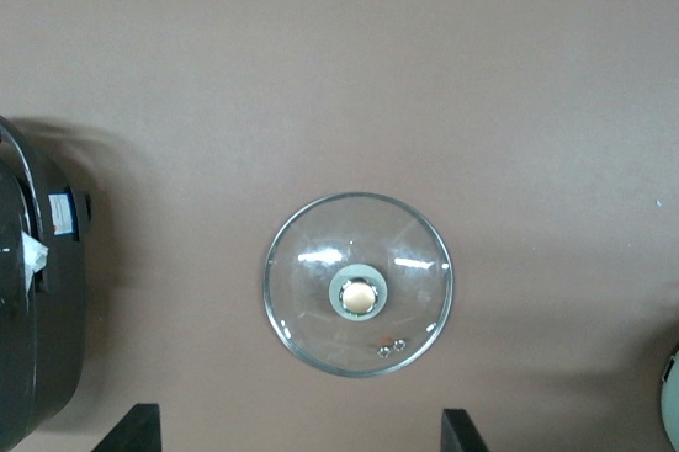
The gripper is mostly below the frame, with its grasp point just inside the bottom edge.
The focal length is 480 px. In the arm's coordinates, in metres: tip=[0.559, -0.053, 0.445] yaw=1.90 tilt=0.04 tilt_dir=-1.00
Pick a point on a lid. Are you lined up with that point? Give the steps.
Lid: pixel (359, 274)
Going straight down, the gripper lands at: (337, 269)
Error right in the image ≈ 0.027 m
Error up in the image ≈ -0.001 m
Image right, in the arm's axes = (cos(yaw), sin(yaw)) = (cos(1.90), sin(1.90)) = (-0.323, 0.946)
Image up, in the arm's axes = (-sin(yaw), cos(yaw)) = (-0.946, -0.323)
Move = error right × image right + error up × image up = 0.027 × (-0.323, 0.946) + (-0.001) × (-0.946, -0.323) = (-0.008, 0.026) m
Target = tip + move = (0.559, -0.053) + (-0.008, 0.026) = (0.551, -0.027) m
Distance to move = √((-0.008)² + 0.026²) = 0.027 m
Lined up (within 0.02 m)? 0.027 ≥ 0.02, so no
